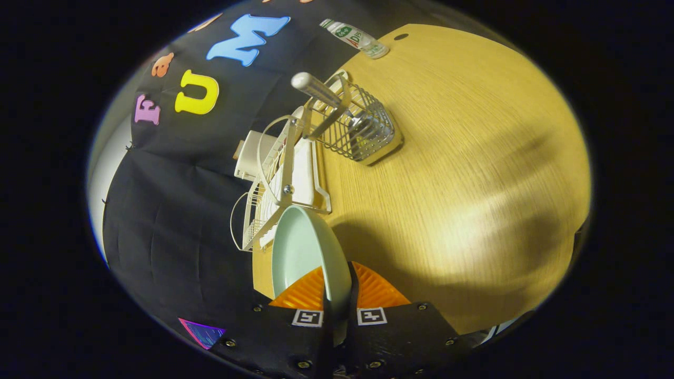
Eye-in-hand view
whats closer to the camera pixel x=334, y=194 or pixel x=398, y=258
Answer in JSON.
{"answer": "pixel x=398, y=258"}
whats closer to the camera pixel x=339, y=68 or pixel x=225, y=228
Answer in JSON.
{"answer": "pixel x=339, y=68"}
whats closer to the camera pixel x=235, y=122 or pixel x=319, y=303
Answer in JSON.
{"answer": "pixel x=319, y=303"}
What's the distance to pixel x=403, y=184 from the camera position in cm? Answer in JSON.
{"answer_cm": 17.5}
